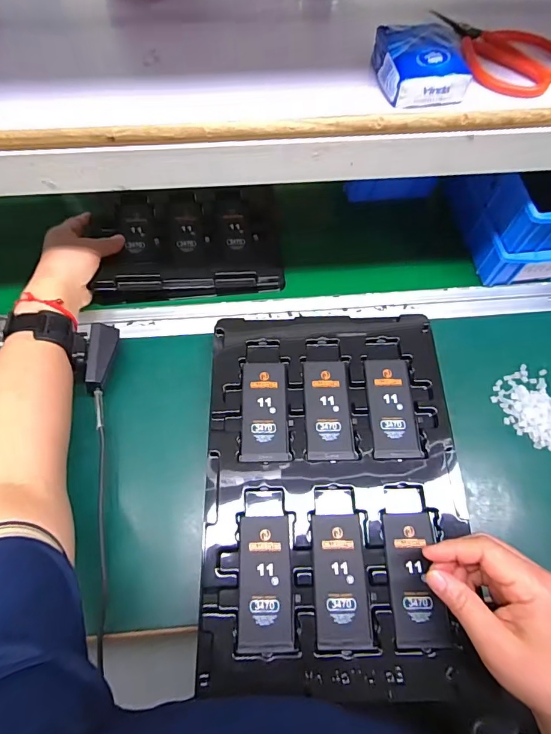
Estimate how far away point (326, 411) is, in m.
0.40
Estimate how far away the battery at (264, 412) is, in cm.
40.4
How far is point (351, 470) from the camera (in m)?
0.37
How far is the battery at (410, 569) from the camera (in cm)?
34.3
